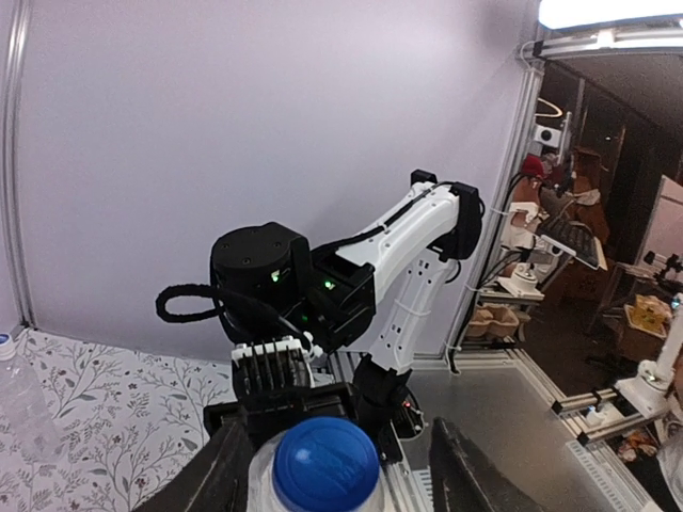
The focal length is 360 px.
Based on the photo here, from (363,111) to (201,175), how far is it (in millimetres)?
313

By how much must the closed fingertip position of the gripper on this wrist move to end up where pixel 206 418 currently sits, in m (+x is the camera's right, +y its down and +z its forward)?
(-0.083, 0.053, 0.107)

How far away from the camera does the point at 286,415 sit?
196 mm

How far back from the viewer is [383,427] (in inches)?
22.69

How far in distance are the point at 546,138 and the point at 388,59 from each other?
0.363m

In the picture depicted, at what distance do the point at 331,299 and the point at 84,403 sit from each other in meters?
0.513

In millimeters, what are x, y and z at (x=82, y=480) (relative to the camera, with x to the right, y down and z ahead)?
(-360, 322, 353)

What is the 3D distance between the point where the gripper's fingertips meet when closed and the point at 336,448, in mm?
7

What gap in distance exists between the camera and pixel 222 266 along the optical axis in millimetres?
232

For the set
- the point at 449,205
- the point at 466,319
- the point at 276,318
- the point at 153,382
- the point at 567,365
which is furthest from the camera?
the point at 567,365

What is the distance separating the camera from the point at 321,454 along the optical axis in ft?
0.281

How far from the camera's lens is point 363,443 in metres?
0.090

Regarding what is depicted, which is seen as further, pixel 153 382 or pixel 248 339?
pixel 153 382

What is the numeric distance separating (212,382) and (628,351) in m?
2.152

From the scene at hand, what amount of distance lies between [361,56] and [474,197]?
34.2 centimetres

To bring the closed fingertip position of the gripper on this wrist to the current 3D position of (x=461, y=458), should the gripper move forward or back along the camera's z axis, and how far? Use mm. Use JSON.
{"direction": "back", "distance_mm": 24}

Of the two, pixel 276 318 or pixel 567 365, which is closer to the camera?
pixel 276 318

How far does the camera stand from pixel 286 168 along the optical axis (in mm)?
635

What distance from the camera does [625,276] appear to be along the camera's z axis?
8.225 feet

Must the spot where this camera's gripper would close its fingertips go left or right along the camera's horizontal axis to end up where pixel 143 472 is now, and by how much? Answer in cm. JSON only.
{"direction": "left", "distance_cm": 28.2}

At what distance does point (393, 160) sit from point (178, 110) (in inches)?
15.82

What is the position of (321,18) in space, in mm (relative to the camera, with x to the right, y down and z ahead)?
(-29, -407, 547)

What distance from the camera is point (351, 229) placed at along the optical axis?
0.696 m

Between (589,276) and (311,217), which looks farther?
(589,276)

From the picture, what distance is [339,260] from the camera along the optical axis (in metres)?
0.352

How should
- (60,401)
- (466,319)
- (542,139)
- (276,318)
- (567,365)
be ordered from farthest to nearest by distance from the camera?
(567,365)
(466,319)
(542,139)
(60,401)
(276,318)

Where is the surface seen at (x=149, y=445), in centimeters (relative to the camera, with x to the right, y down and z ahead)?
(-29.0, 29.9, 45.5)
